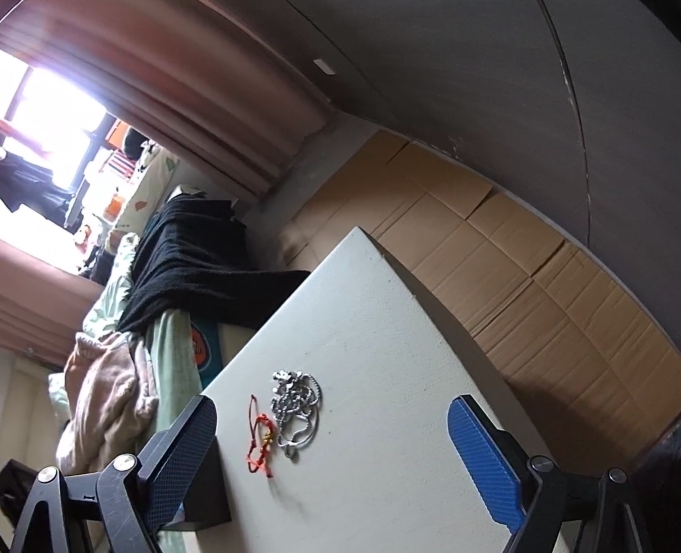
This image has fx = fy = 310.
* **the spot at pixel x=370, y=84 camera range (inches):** 33.3
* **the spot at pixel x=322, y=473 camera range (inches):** 8.2
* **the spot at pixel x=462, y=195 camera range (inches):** 30.5
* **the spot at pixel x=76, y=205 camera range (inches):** 50.4
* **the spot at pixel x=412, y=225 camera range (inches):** 33.5
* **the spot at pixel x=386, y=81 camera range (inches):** 28.6
